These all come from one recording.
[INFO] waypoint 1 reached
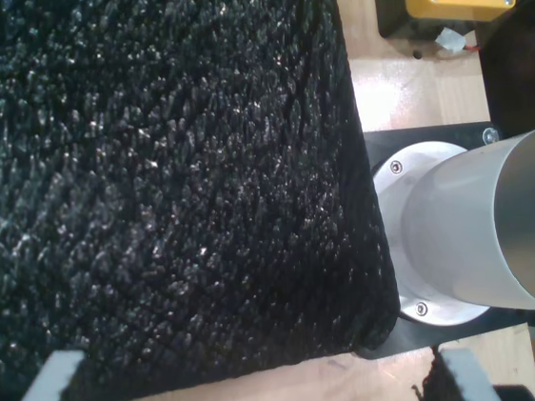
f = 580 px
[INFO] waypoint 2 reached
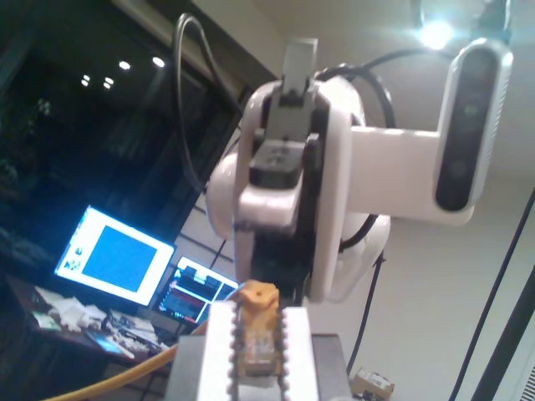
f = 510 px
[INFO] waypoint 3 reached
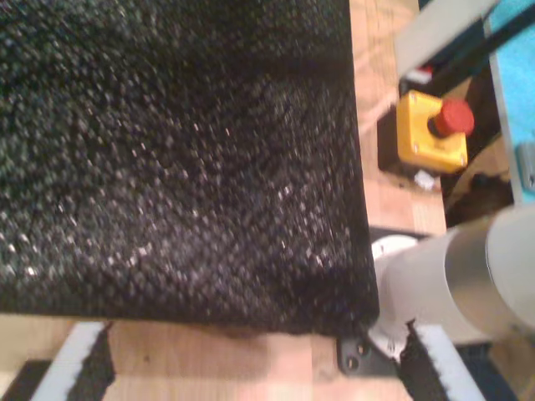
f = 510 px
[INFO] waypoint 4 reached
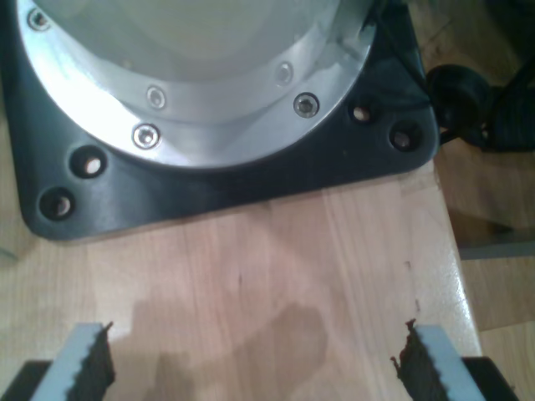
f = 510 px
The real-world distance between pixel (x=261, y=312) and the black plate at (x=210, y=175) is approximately 5.1 centimetres.
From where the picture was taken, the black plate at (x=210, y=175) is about 17.7 centimetres away.
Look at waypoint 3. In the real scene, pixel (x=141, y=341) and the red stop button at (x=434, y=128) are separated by 34.4 centimetres, point to point.
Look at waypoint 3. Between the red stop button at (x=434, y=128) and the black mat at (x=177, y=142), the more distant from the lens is the red stop button.
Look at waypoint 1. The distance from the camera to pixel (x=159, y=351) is 24.0 centimetres.
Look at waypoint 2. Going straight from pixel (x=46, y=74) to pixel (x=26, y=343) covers 127.4 centimetres.
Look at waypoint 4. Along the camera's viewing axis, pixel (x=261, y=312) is 17.7 centimetres out.
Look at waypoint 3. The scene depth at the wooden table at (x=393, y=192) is 54.8 centimetres.
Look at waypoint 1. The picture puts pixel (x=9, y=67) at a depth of 24.3 centimetres.
